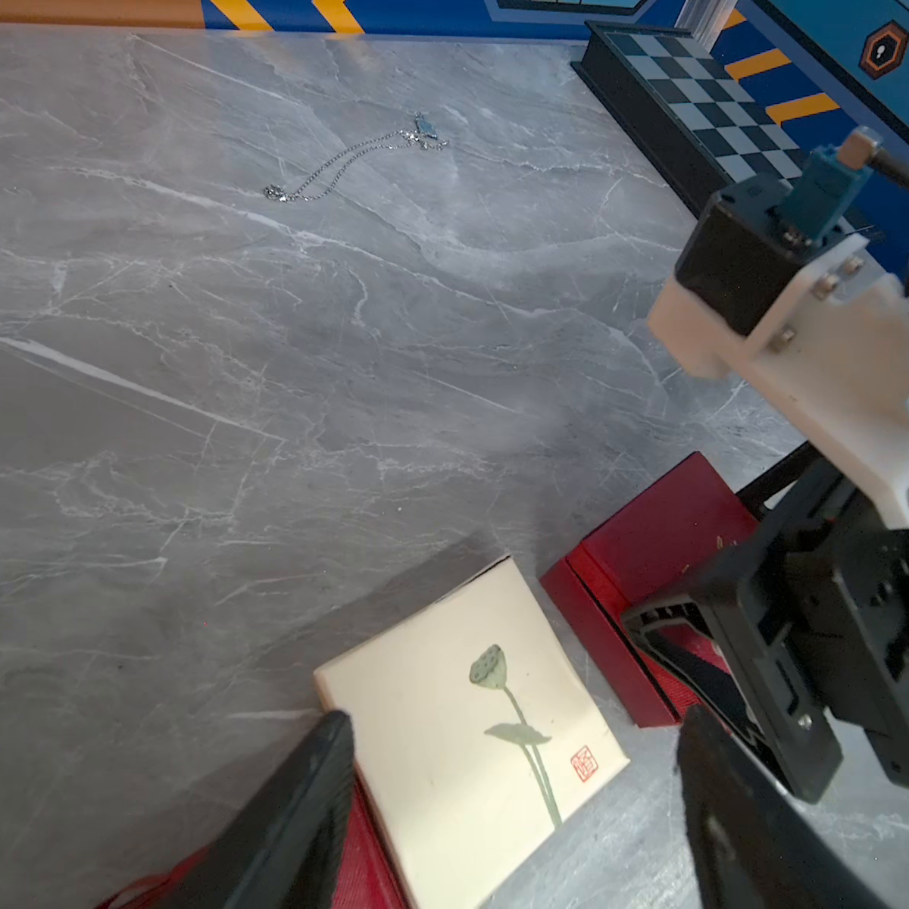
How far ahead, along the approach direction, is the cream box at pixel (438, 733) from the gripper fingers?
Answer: 2.2 inches.
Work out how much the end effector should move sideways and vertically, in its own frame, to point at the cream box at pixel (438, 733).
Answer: Left: 1.1 inches / down: 3.2 inches.
